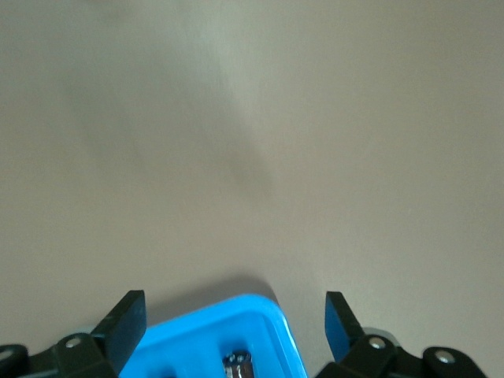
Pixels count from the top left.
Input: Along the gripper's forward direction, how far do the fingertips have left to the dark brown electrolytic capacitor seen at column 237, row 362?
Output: about 0.126 m
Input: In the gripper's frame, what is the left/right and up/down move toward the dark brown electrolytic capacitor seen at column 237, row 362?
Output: 0.007 m left; 0.118 m down
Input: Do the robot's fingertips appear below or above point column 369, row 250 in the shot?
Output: below
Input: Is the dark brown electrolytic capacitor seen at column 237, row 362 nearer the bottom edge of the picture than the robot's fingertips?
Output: yes
